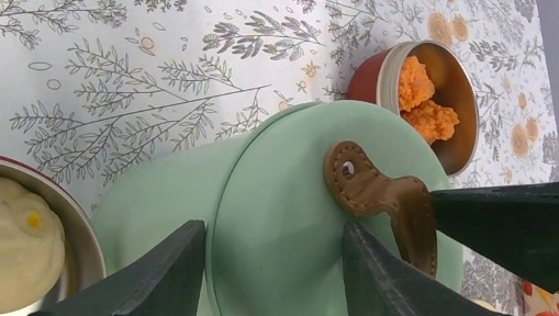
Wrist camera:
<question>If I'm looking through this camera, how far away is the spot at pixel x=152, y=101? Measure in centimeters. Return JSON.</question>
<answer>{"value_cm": 28.5}</answer>
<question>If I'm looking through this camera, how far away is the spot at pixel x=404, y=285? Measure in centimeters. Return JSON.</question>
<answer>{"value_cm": 9.1}</answer>
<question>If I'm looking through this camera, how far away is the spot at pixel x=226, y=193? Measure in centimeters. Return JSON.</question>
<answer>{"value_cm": 14.3}</answer>
